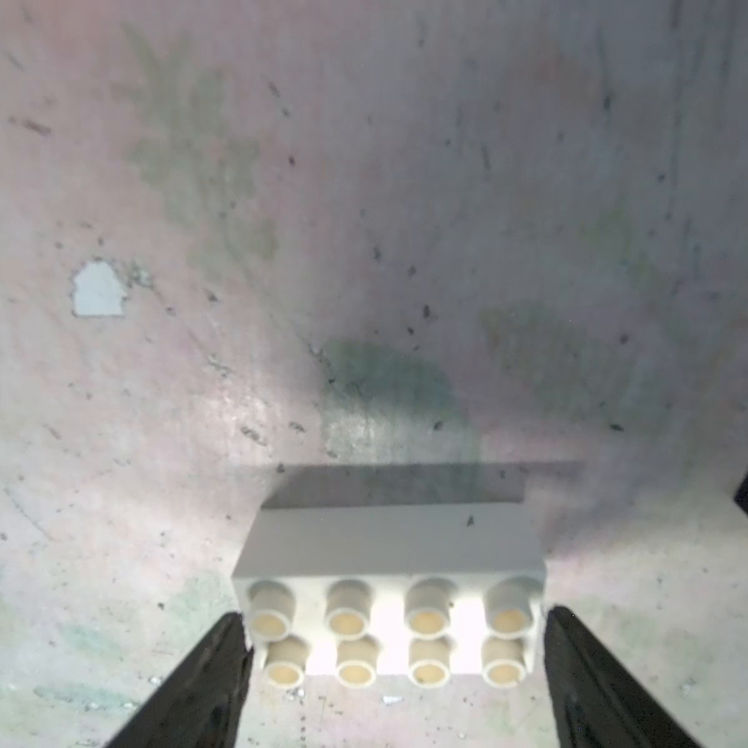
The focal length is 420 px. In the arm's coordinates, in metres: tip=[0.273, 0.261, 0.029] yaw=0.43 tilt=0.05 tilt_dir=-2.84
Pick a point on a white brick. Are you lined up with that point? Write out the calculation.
White brick: pixel (389, 550)
Spot straight below the gripper: (388, 626)
Error right in the image ≈ 0.000 m
Error up in the image ≈ 0.019 m
Image right, in the arm's axes = (cos(yaw), sin(yaw)) = (cos(0.43), sin(0.43)) = (0.909, 0.417)
Image up, in the arm's axes = (-sin(yaw), cos(yaw)) = (-0.417, 0.909)
Move = error right × image right + error up × image up = 0.000 × (0.909, 0.417) + 0.019 × (-0.417, 0.909) = (-0.008, 0.017) m
New position = tip + move = (0.273, 0.261) + (-0.008, 0.017) = (0.265, 0.278) m
Length of the move = √((-0.008)² + 0.017²) = 0.019 m
Lined up (within 0.02 m)? 0.019 < 0.02, so yes
